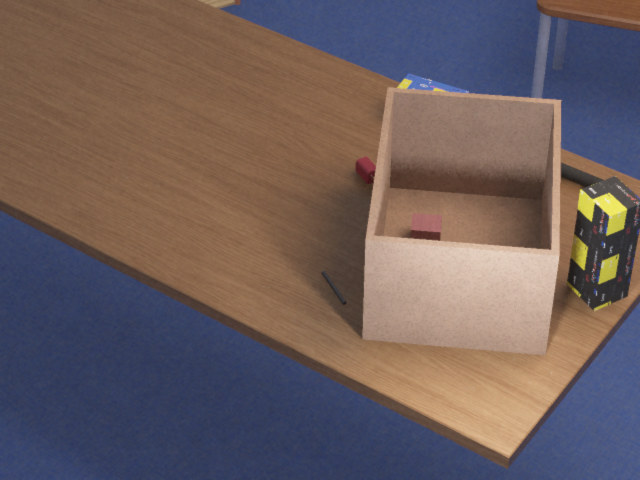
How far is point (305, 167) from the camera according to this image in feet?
9.90

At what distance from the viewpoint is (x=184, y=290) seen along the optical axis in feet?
9.10

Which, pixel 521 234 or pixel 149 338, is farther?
pixel 149 338

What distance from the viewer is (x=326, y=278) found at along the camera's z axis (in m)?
2.79

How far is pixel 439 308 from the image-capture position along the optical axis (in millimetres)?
2620

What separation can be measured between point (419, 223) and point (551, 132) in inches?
10.87

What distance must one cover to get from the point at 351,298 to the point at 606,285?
42.6cm

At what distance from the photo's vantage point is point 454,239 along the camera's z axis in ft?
9.41

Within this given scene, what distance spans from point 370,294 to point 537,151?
466 millimetres

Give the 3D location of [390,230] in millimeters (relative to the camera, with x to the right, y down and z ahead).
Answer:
(125, -17, 2885)

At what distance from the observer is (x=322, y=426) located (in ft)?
11.88

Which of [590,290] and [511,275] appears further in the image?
[590,290]

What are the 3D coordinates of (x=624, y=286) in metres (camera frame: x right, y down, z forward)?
(0.511, 0.078, 2.741)

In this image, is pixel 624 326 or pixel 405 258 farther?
pixel 624 326

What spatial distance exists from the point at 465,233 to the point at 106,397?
1.15m

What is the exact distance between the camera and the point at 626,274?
2.72 meters

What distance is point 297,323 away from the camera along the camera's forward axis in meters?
2.71
